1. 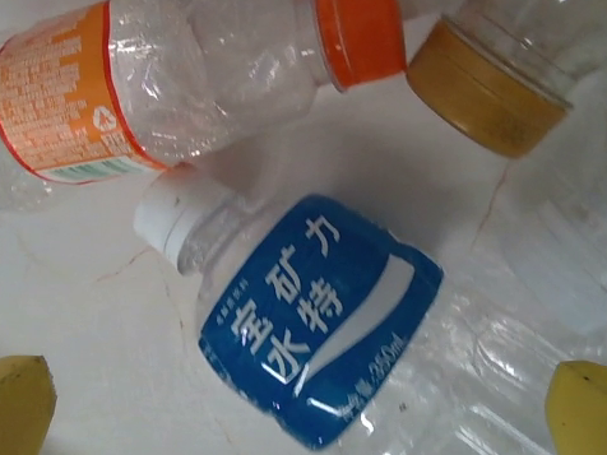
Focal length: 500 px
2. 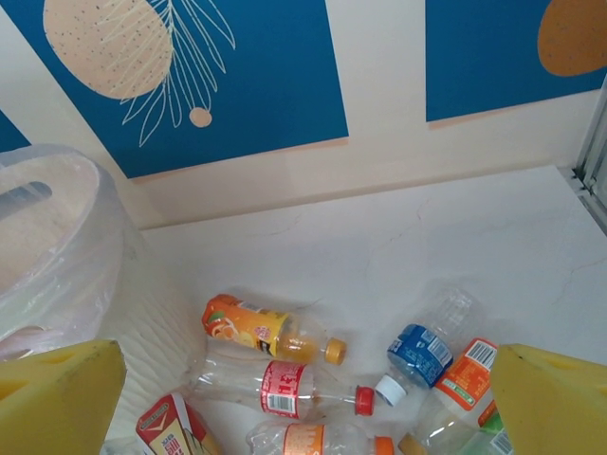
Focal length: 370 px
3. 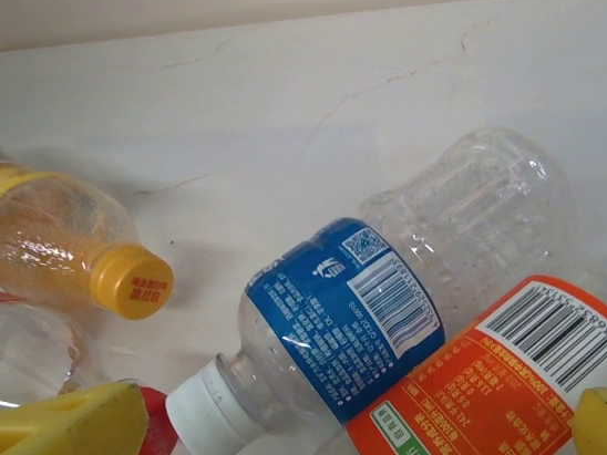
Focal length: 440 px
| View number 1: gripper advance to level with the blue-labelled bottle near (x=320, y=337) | 37 millimetres |
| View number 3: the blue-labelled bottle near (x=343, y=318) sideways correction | 4 millimetres to the left |
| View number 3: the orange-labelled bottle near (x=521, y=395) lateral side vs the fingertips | right |
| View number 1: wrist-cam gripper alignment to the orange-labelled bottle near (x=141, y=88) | 41 millimetres to the left; 40 millimetres up |
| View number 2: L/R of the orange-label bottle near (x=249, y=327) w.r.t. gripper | left |
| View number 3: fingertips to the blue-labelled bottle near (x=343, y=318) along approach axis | 41 millimetres |
